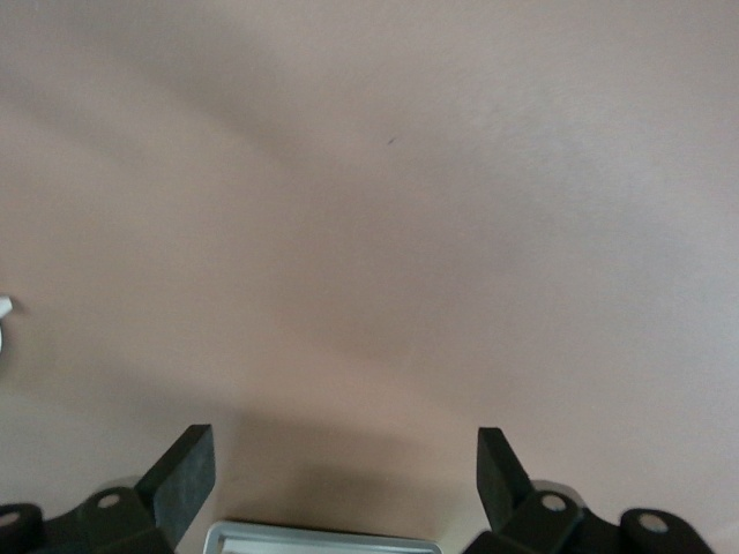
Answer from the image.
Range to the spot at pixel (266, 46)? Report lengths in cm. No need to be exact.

25 cm

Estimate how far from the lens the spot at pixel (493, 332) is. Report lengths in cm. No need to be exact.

38 cm

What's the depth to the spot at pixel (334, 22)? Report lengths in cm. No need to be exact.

25 cm

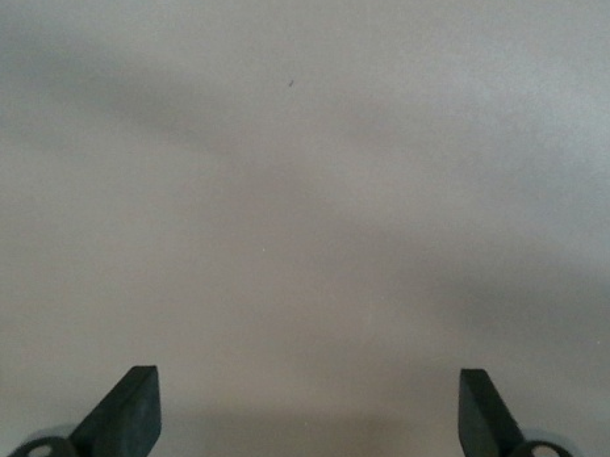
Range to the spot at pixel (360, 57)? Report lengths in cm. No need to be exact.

33 cm

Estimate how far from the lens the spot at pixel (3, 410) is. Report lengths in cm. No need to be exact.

44 cm

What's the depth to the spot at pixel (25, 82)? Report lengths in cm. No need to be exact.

34 cm

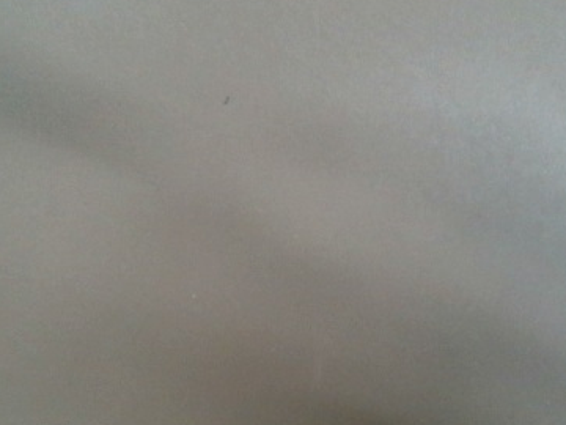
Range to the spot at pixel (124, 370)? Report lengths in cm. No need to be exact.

40 cm

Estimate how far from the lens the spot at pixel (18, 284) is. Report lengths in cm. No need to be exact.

38 cm

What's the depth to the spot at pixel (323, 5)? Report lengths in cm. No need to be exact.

34 cm

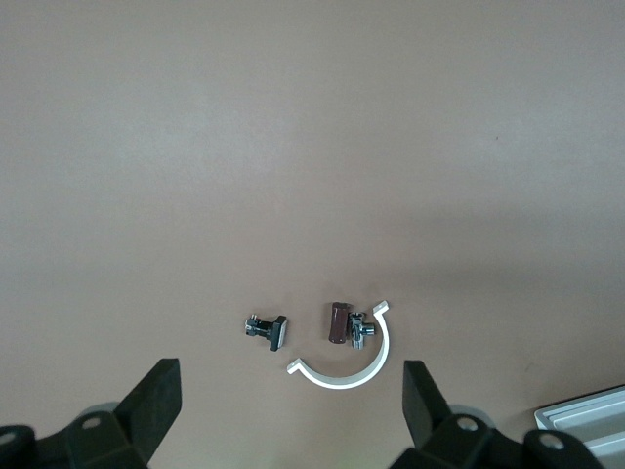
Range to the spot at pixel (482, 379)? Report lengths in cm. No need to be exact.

64 cm

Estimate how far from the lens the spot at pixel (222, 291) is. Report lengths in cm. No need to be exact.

62 cm

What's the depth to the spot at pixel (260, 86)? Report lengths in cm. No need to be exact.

57 cm

